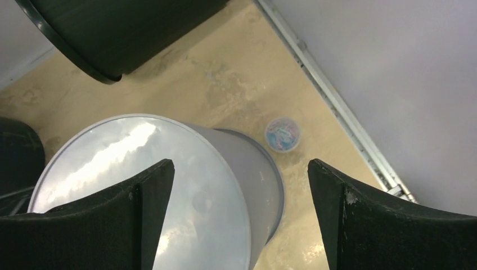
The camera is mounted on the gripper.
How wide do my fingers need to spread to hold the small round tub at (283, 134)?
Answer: roughly 2.4 in
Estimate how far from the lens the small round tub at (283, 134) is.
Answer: roughly 16.3 in
